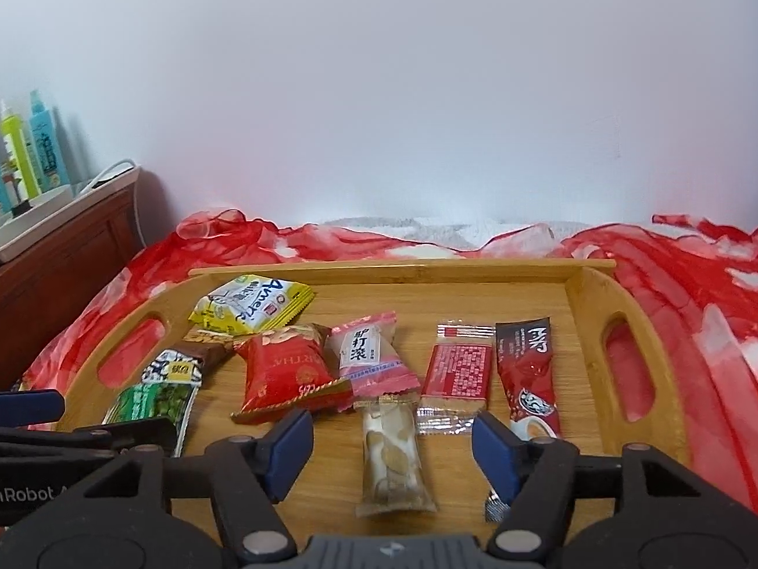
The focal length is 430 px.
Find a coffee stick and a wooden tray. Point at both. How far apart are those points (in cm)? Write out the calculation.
Coffee stick: pixel (527, 373), depth ≈ 21.6 cm
Wooden tray: pixel (585, 292), depth ≈ 28.9 cm
Offset across the image ≈ 8.2 cm
Depth offset = 28.9 - 21.6 = 7.3 cm
Straight-line distance = √(offset across the image² + depth offset²) = √(8.2² + 7.3²) = 11.0 cm
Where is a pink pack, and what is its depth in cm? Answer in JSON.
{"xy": [367, 362], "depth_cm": 23.9}
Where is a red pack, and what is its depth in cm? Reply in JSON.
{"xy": [283, 376], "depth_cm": 21.8}
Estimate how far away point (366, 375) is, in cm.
23.4
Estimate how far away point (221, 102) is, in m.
0.530
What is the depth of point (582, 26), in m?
0.396
